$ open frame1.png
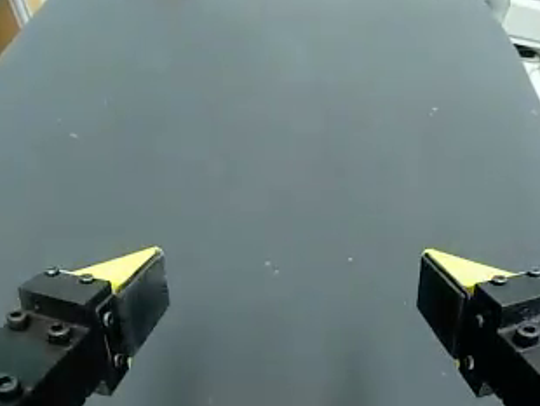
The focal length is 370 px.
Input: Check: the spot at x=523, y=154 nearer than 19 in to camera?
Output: yep
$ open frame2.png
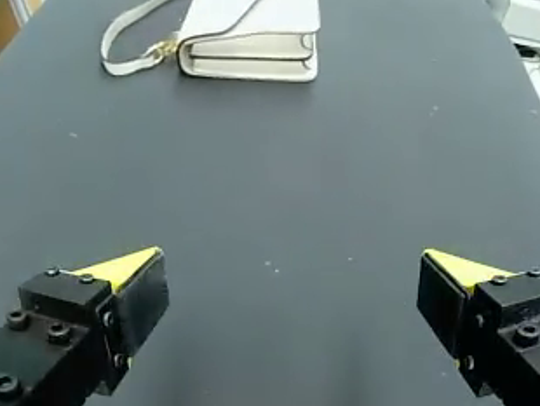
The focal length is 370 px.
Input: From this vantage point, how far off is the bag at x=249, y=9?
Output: 12.3 in
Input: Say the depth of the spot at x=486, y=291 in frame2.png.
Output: 2.9 in
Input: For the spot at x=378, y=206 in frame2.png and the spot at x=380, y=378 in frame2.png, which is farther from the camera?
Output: the spot at x=378, y=206 in frame2.png
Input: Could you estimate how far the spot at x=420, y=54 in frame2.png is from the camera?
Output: 14.4 in
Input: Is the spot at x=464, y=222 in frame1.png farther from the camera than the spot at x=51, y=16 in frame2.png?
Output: nope
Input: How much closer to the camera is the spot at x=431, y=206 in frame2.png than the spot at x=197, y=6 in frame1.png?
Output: 5.5 in
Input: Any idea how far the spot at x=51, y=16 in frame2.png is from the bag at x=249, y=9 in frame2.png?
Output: 13.2 in
